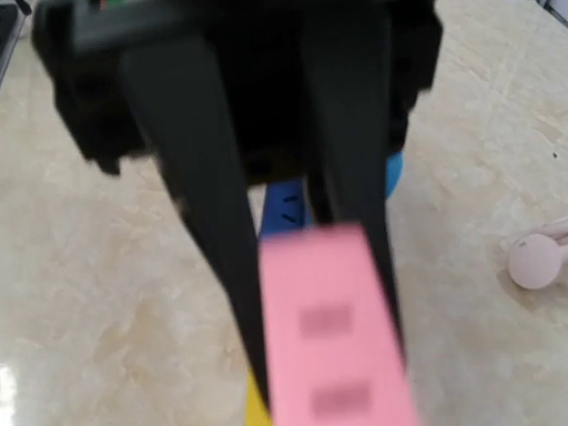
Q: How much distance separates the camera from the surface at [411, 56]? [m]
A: Estimated at 0.146 m.
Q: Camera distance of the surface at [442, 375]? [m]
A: Maybe 0.313 m.
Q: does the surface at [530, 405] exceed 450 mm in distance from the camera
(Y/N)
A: N
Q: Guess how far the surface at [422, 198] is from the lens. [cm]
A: It's roughly 42.4 cm from the lens.
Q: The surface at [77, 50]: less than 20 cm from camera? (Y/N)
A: Y
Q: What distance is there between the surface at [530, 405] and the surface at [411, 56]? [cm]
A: Looks like 24.4 cm.
